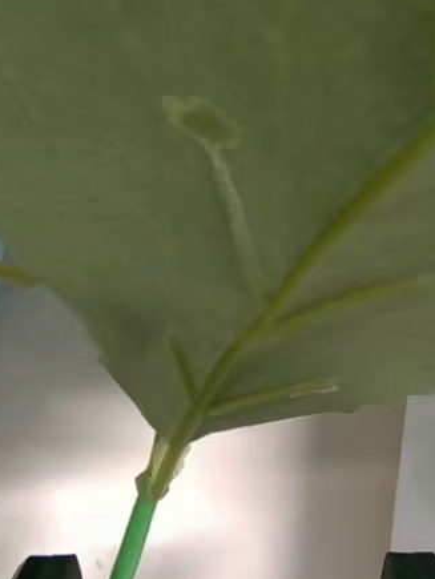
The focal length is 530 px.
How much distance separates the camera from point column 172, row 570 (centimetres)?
13.4 cm
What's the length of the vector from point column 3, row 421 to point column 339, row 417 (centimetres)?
8.7 cm
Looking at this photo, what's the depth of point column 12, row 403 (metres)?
0.124 m
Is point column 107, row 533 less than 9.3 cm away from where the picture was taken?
No
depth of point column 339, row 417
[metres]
0.143 m
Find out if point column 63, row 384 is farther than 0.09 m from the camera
Yes
